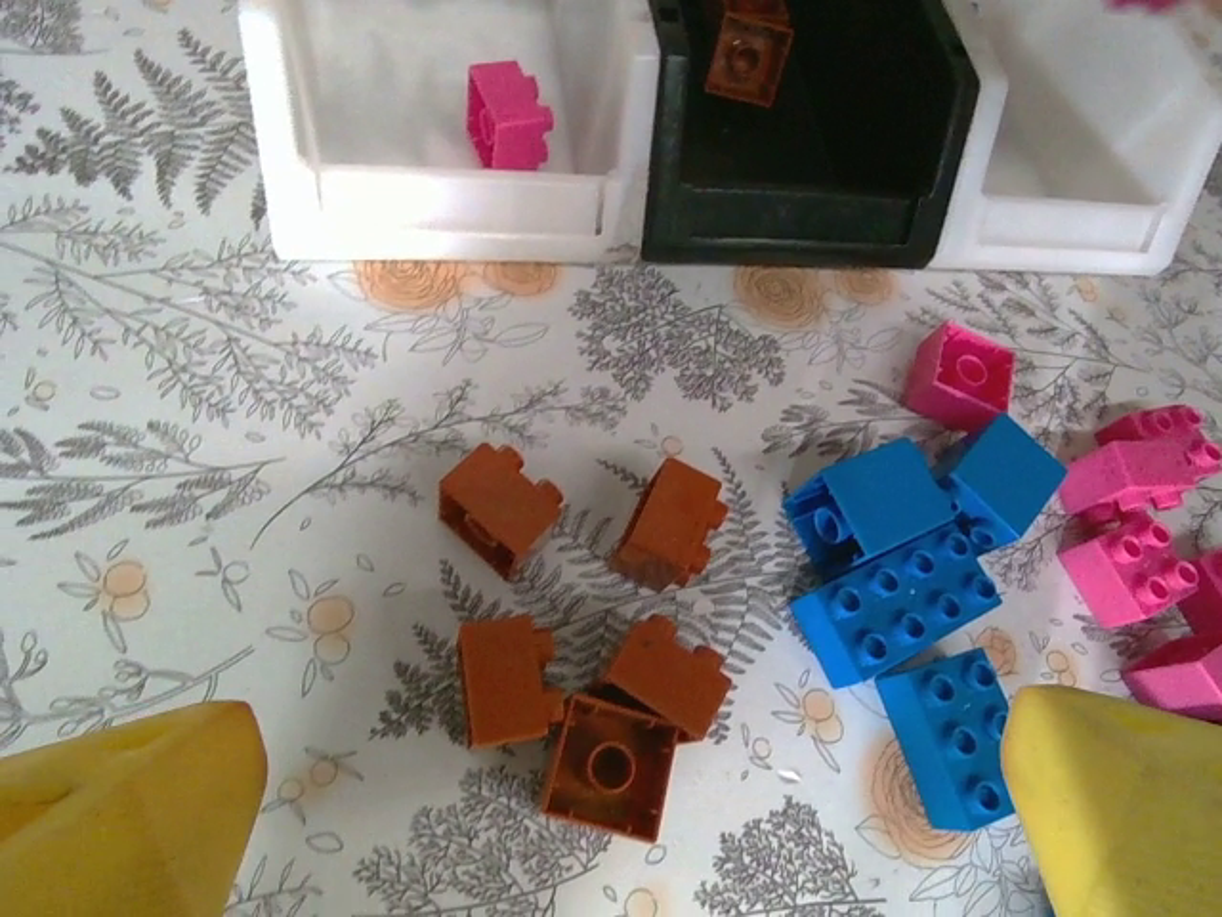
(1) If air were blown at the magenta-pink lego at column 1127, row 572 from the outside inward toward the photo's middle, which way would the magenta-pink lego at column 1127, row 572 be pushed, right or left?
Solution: left
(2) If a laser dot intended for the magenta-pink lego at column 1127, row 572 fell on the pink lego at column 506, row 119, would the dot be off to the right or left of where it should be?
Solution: left
